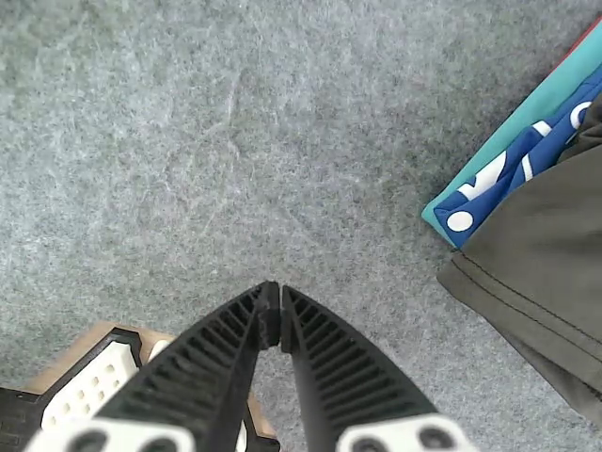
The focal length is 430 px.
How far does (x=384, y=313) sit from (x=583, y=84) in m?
0.152

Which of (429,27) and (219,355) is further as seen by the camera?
(429,27)

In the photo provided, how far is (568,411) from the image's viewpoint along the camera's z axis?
0.278 meters

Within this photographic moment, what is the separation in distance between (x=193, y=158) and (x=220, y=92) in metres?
0.035

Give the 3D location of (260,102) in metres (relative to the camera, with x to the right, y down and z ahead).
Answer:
(-0.019, -0.060, 0.213)

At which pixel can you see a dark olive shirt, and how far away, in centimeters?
(541, 282), 18.7 centimeters

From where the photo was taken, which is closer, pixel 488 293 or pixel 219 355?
pixel 219 355

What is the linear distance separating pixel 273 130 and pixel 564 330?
0.164m

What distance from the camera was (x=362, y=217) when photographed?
23.3cm

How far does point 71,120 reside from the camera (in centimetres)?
20.7

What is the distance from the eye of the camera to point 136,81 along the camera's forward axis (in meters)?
0.205

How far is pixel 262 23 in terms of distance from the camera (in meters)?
0.205

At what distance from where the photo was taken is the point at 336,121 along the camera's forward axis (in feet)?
0.718

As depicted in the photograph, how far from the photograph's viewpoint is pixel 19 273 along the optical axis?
0.223m

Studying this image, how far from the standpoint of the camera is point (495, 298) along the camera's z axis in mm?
191

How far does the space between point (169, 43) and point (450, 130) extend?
0.483ft

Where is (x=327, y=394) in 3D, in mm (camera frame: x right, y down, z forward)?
(6, 35, 87)
